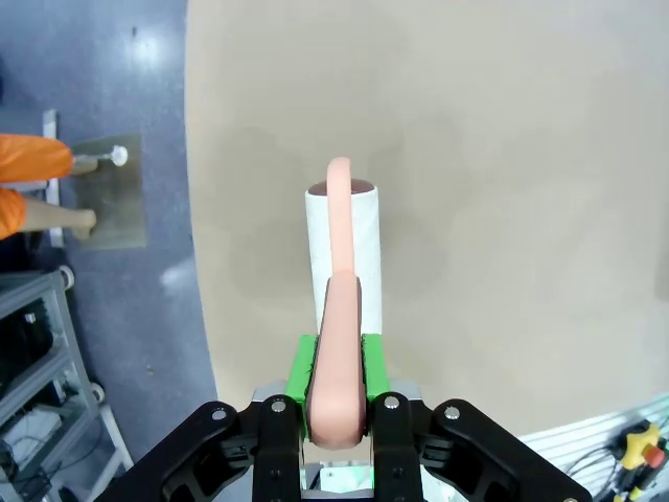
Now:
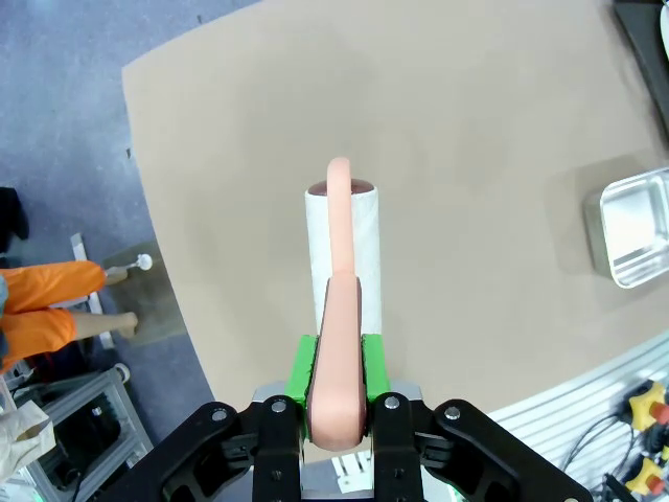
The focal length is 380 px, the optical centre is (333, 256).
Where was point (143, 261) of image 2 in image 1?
[118, 155]
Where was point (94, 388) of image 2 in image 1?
[32, 291]
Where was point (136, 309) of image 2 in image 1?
[97, 207]
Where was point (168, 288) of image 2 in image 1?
[138, 191]
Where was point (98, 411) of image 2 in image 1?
[32, 318]
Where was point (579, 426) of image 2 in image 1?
[577, 451]
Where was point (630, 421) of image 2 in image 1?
[620, 457]
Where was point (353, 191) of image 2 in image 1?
moved
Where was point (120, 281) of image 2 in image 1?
[87, 173]
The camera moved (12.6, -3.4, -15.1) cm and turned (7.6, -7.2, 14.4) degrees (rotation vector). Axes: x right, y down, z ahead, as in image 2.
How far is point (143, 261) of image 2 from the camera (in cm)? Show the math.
Match in image 1: (118, 155)
Lens distortion: too large to triangulate
Estimated depth ≈ 136.5 cm
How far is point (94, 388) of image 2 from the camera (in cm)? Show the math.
Match in image 1: (32, 291)
Lens distortion: too large to triangulate
Estimated depth ≈ 119.9 cm
